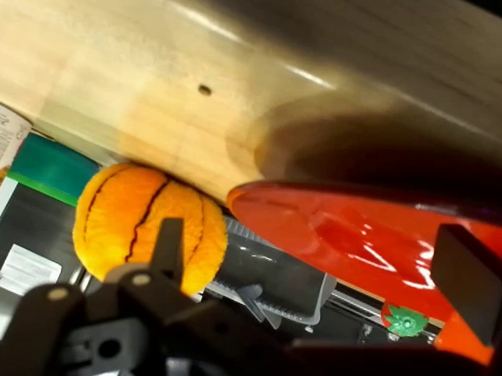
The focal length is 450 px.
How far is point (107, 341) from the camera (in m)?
0.111
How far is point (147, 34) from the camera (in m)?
0.139
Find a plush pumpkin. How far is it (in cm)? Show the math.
Pixel: (132, 196)
Edges: (75, 215), (226, 239)
Size in pixels = √((226 - 75)² + (239 - 215)²) = 153 px
Actual size ≈ 12.9 cm
Distance from the camera = focal length × actual size / size in pixels = 450 × 12.9 / 153 = 37.9 cm
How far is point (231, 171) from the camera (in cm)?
28.1
